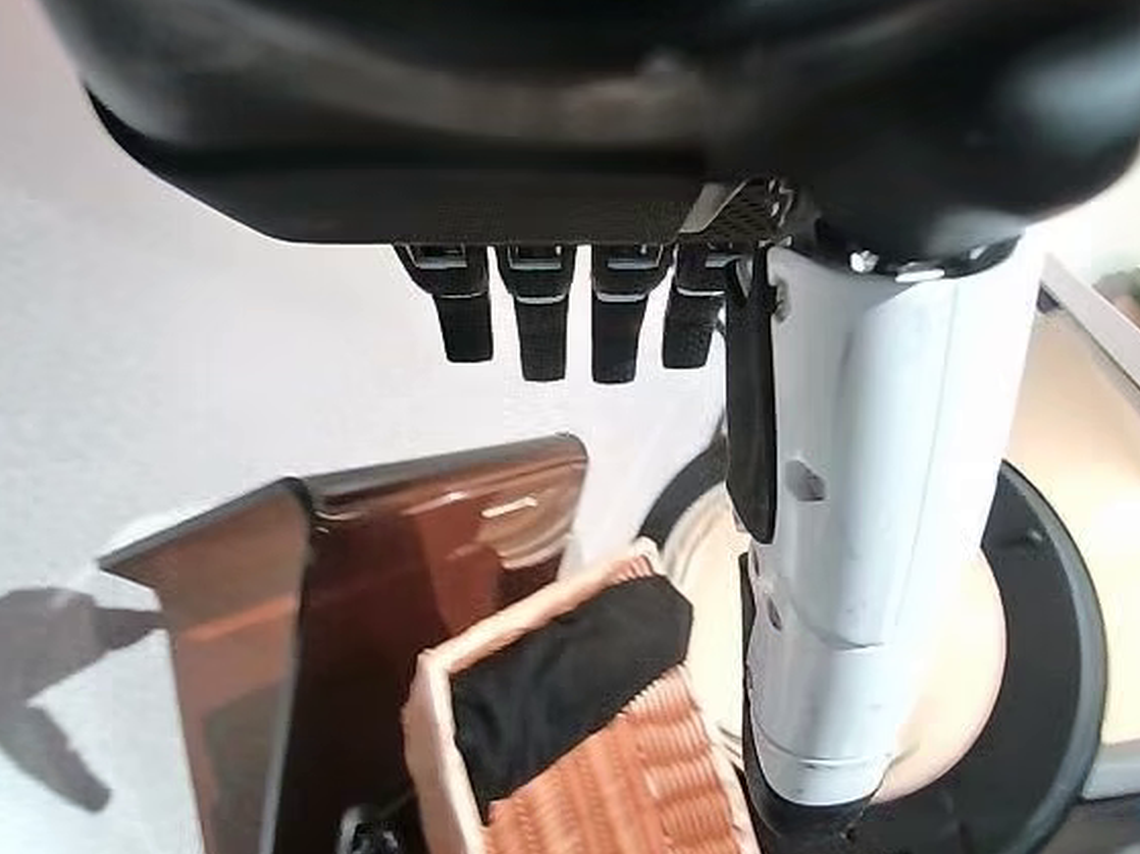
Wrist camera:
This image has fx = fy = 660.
How wide must the gripper open to fit around the dark cloth? -> 6.9cm
Along the viewing direction, how far away is the dark cloth? -> 35.1cm
